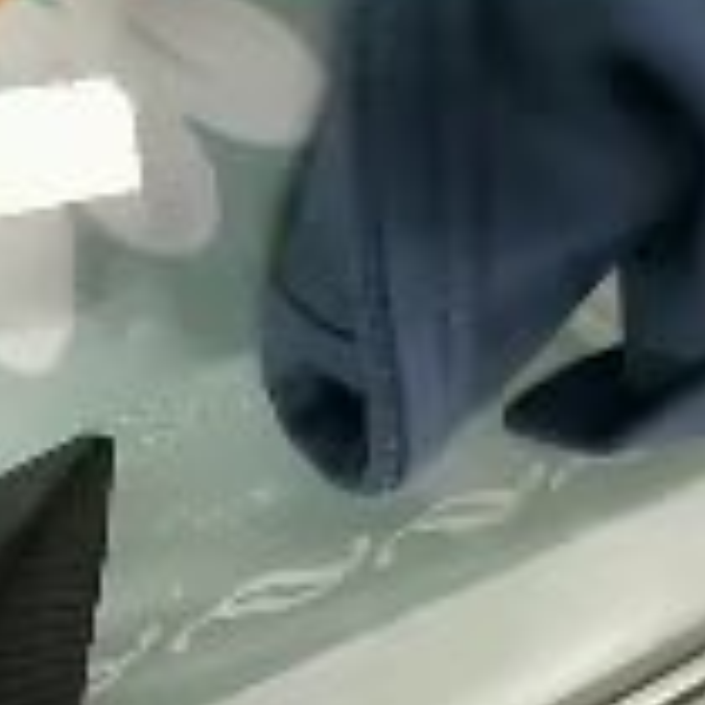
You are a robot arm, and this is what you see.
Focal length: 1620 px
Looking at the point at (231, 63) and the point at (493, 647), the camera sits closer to the point at (231, 63).
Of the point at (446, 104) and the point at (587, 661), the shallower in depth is the point at (446, 104).
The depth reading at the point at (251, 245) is 190 mm.
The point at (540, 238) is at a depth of 215 mm.
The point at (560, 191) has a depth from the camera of 212 mm.
